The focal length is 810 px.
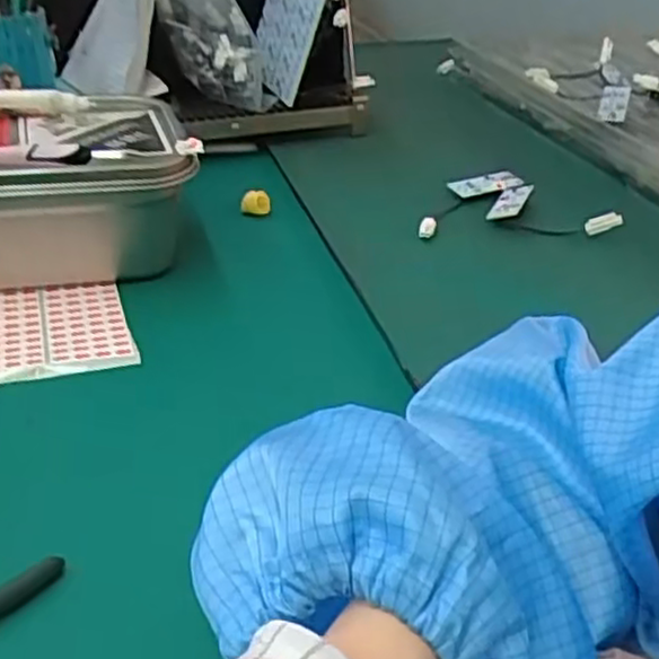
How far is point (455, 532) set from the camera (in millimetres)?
210

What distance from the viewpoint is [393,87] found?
0.864 m

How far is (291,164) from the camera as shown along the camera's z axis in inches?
30.43

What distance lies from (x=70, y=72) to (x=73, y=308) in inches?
16.64

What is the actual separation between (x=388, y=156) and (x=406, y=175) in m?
0.035

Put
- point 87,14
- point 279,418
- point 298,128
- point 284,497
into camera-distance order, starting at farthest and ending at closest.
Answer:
point 87,14
point 298,128
point 279,418
point 284,497

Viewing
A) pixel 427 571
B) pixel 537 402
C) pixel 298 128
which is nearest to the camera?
pixel 427 571

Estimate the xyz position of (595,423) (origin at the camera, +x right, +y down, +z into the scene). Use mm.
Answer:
(97, 34, 295)

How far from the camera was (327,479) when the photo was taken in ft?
0.746

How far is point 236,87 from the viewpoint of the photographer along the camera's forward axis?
0.775 meters

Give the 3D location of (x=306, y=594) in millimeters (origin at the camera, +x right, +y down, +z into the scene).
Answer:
(-6, 71, 220)

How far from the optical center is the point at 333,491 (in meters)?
0.221

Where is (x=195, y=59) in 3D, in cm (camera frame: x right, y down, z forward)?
(-13.2, -26.7, 79.6)

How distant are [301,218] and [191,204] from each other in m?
0.094

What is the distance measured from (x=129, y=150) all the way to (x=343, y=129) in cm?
31.1

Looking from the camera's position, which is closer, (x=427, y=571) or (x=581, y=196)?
(x=427, y=571)

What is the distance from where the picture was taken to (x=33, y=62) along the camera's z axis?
0.720m

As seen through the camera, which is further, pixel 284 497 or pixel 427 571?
pixel 284 497

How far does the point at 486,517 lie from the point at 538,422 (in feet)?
0.289

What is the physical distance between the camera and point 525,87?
2.803 ft

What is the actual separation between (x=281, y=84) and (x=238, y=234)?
0.768ft

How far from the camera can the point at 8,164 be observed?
1.655ft

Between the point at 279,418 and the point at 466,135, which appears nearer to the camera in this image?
the point at 279,418
